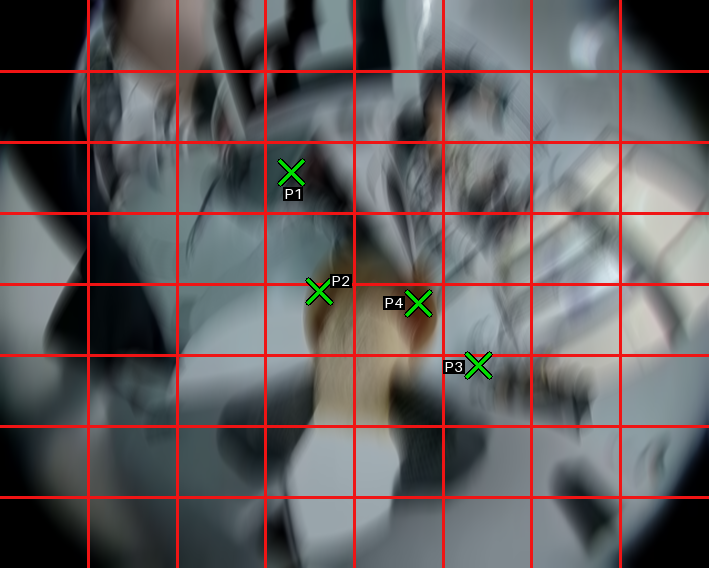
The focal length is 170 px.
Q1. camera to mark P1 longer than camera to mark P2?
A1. No.

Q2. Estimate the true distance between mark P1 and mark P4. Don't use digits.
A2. Six inches.

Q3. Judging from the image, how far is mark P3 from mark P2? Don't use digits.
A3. Eighty-two inches.

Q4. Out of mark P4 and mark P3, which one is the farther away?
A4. Mark P3.

